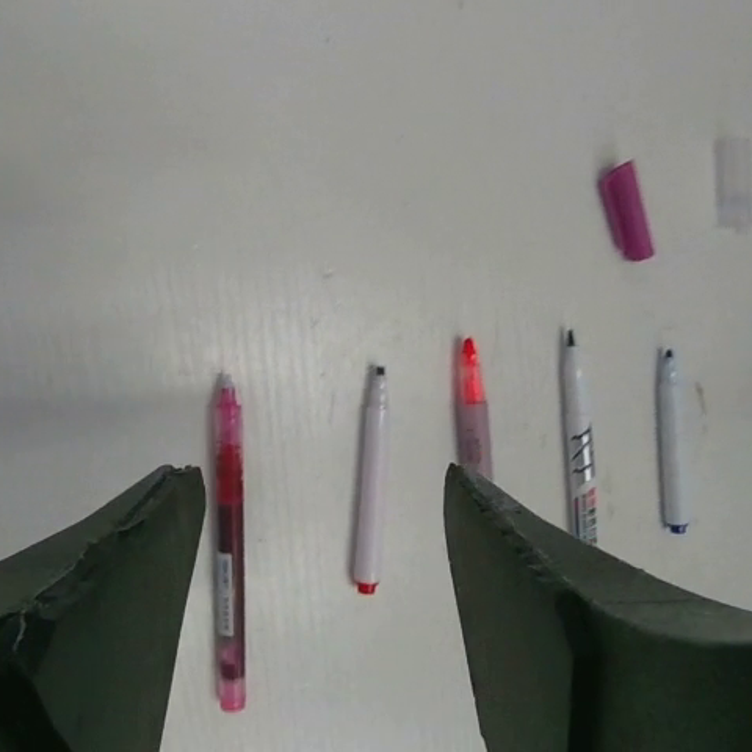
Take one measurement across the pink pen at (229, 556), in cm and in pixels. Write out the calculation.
True size ≈ 12.1 cm
Endpoints: (228, 376), (231, 711)
Apparent size = √((231 - 228)² + (711 - 376)²) = 335 px
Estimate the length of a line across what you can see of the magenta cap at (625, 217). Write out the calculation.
True size ≈ 4.1 cm
Endpoints: (614, 168), (636, 261)
Apparent size = √((636 - 614)² + (261 - 168)²) = 96 px
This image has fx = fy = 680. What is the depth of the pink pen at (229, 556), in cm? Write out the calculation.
Depth = focal length · true size / apparent size = 680 · 12.1 / 335 = 24.6 cm
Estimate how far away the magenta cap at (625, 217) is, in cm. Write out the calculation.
Depth = focal length · true size / apparent size = 680 · 4.1 / 96 = 29.0 cm
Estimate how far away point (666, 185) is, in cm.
30.6
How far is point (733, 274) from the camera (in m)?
0.327
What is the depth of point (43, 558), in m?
0.087
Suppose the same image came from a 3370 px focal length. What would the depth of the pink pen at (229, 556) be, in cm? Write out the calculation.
Depth = focal length · true size / apparent size = 3370 · 12.1 / 335 = 121.7 cm
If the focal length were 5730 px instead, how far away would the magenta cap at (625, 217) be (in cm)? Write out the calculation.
Depth = focal length · true size / apparent size = 5730 · 4.1 / 96 = 244.7 cm
